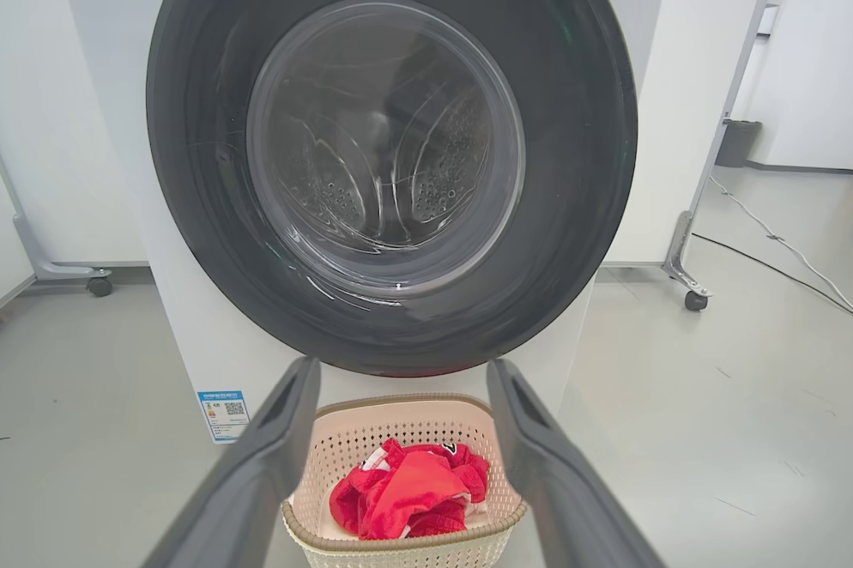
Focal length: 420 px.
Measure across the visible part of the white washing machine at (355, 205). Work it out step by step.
True size ≈ 52.3 cm
Edges: (133, 205), (624, 205)
Apparent size = 624 - 133 = 491 px
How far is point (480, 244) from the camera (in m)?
0.517
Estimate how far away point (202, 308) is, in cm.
54.6
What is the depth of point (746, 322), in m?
1.085
